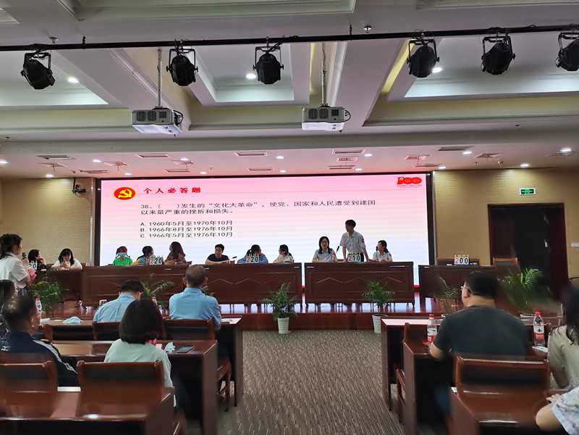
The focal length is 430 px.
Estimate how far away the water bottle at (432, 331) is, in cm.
306.3
